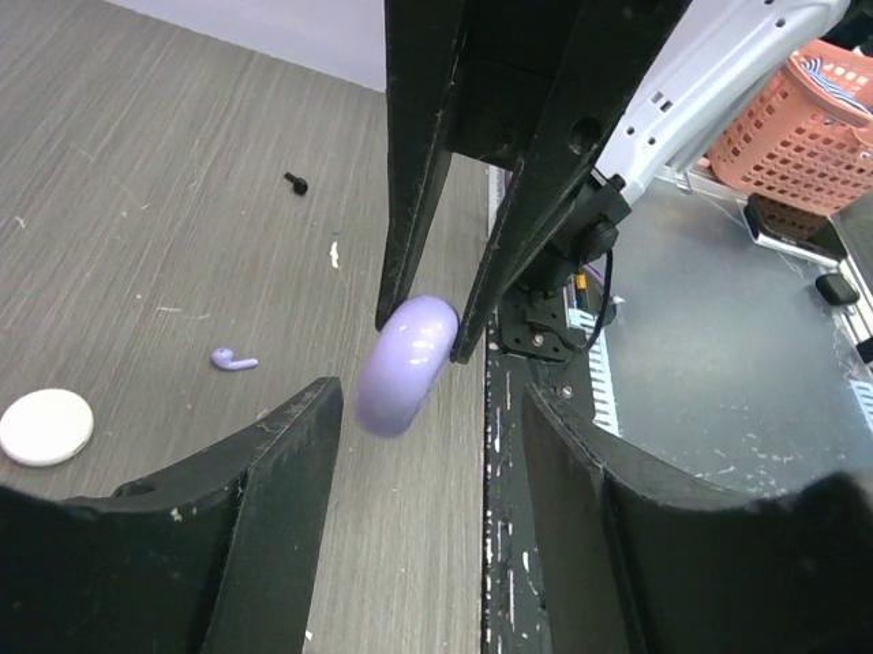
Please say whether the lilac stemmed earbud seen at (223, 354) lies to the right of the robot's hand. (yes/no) No
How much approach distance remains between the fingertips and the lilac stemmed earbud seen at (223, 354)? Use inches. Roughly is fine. 6 inches
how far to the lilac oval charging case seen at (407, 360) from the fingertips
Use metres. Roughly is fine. 0.01 metres
